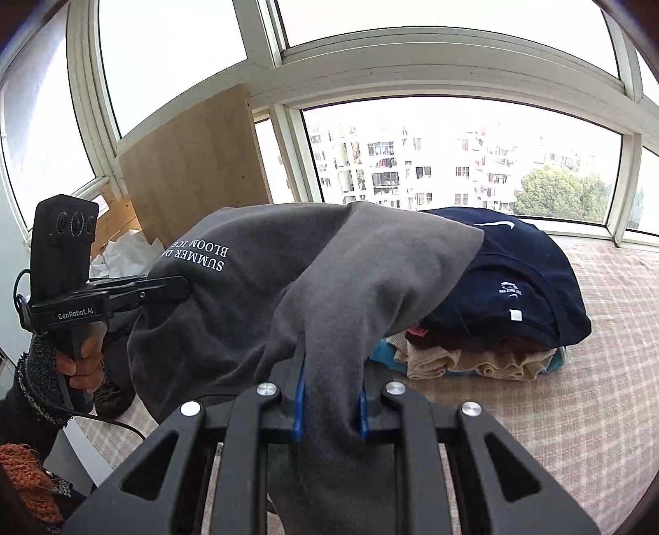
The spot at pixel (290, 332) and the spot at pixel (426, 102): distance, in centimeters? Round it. About 54 centimeters.
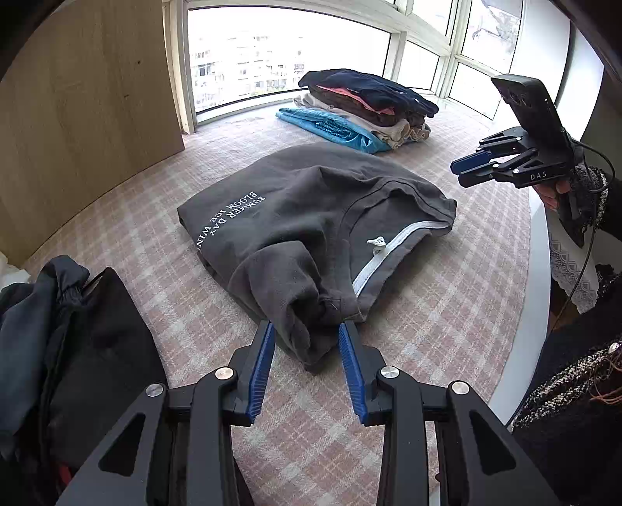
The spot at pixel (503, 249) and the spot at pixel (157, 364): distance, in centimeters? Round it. About 48 centimeters.
